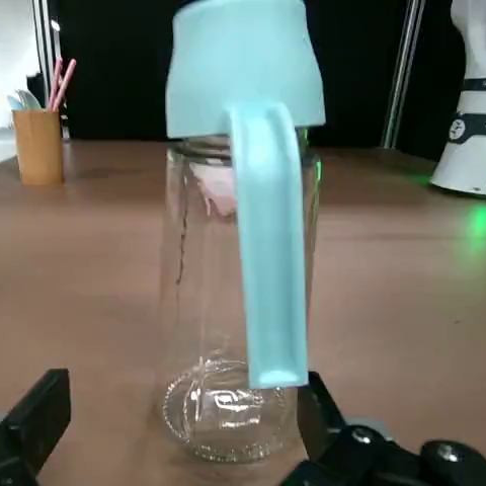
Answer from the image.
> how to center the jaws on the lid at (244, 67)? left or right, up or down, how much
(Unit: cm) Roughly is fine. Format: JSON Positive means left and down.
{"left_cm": -2, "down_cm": -12}
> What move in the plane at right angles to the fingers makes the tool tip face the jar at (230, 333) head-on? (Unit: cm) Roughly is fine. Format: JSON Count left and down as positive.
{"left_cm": -2, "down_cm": -1}
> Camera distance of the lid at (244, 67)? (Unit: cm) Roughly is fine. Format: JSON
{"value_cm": 14}
